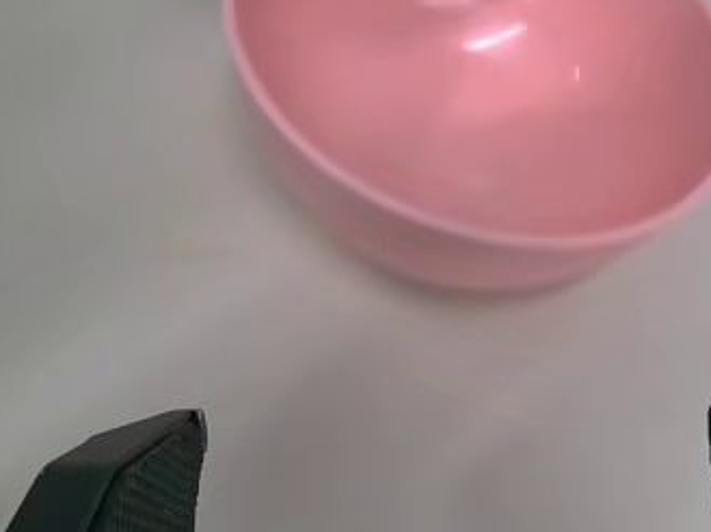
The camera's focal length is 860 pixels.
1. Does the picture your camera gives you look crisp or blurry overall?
Somewhat blurry
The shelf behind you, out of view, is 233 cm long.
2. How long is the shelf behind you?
233 cm
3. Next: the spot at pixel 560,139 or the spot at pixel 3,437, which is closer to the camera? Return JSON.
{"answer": "spot at pixel 3,437"}
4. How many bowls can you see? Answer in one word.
One
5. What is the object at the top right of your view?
A pink bowl
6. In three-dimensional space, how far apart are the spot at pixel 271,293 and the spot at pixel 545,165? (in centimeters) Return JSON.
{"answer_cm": 9.6}
